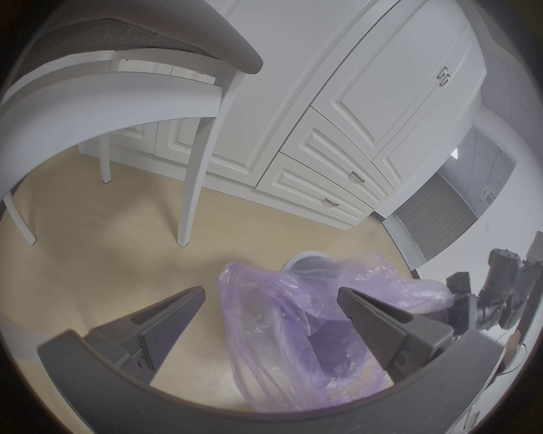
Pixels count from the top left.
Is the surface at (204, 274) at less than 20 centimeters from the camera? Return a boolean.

False

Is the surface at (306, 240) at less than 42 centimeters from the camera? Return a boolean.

False

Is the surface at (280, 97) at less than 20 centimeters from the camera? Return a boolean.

False

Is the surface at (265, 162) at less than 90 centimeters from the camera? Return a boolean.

True

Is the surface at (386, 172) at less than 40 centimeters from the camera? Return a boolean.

False

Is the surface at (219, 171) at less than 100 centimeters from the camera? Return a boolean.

True

